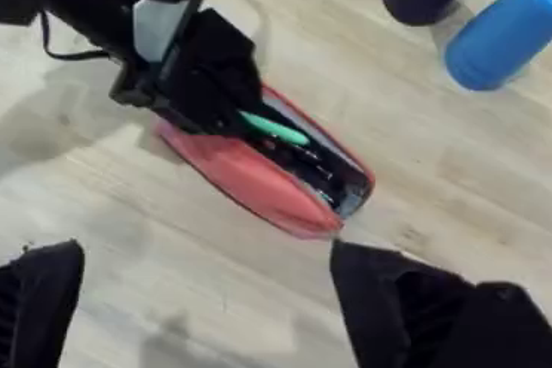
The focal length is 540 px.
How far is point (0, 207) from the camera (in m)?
0.543
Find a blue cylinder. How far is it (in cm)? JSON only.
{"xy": [526, 18], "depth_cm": 50.0}
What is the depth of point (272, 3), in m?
0.613
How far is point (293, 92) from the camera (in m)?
0.593
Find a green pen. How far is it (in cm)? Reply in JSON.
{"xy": [264, 125], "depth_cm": 47.8}
